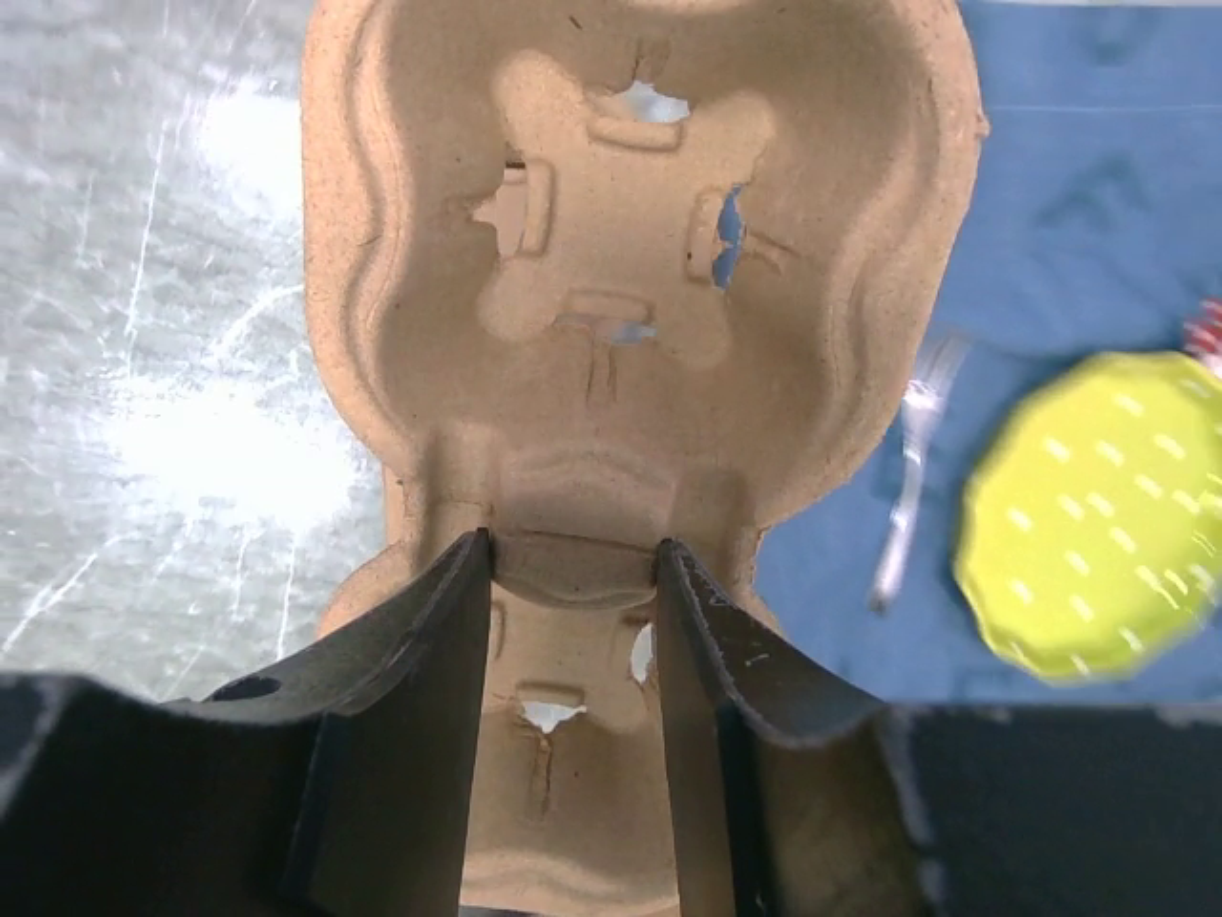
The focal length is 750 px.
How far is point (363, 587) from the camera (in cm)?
15.3
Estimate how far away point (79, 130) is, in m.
0.297
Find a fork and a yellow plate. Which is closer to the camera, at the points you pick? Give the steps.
Fork: pixel (940, 358), depth ≈ 39.0 cm
Yellow plate: pixel (1089, 558), depth ≈ 44.1 cm
Comparison: 39.0 < 44.1
Closer: fork
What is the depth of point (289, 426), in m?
0.342
